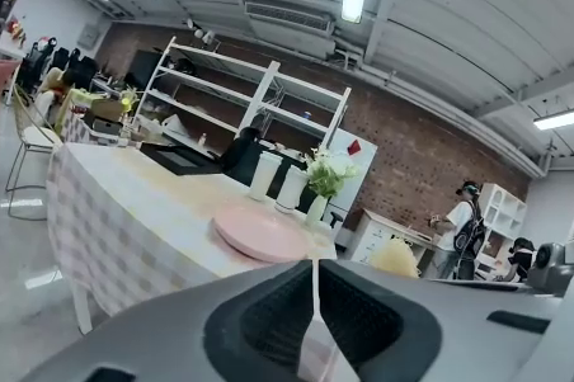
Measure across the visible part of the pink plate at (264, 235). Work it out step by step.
Actual span ≈ 23.1 cm
Edge pixels: (213, 219), (307, 248)
Span in pixels = √((307 − 213)² + (248 − 219)²) = 98 px
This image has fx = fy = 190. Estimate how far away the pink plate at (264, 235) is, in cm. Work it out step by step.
Depth = focal length × actual span / span in pixels = 190 × 23.1 / 98 = 44.8 cm
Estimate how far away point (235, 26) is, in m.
2.934
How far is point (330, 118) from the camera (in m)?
2.751
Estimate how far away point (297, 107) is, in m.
2.811
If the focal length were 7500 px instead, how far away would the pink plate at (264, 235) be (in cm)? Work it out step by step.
Depth = focal length × actual span / span in pixels = 7500 × 23.1 / 98 = 1767.9 cm
